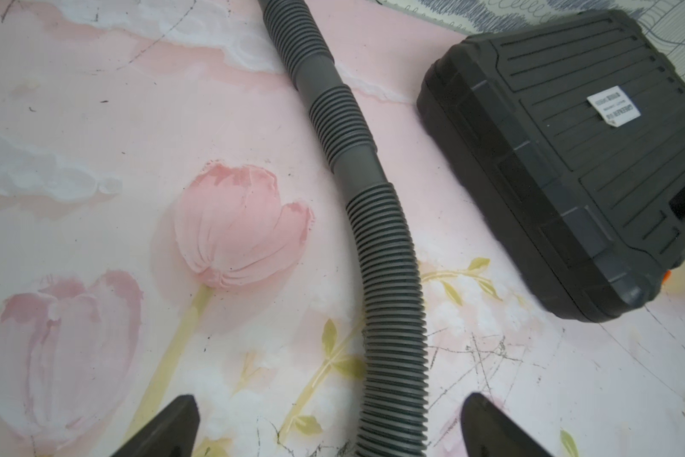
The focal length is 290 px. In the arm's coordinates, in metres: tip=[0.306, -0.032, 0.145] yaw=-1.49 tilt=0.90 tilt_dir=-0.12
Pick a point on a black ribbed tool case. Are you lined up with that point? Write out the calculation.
Black ribbed tool case: pixel (592, 196)
Where the gripper would land, going straight down: (288, 395)
Error right in the picture ≈ 0.245 m
Error up in the picture ≈ 0.144 m
Picture right, in the arm's axes = (cos(yaw), sin(yaw)) = (cos(-1.49), sin(-1.49)) = (0.081, -0.997)
Picture up, in the arm's axes = (-sin(yaw), cos(yaw)) = (0.997, 0.081)
Move = error right × picture right + error up × picture up = 0.245 × (0.081, -0.997) + 0.144 × (0.997, 0.081) = (0.163, -0.233) m
Goal = tip + move = (0.306, -0.032) + (0.163, -0.233) = (0.469, -0.265) m
Distance to move = √(0.163² + (-0.233)²) = 0.284 m
Lined up (within 0.02 m)? 0.284 ≥ 0.02, so no
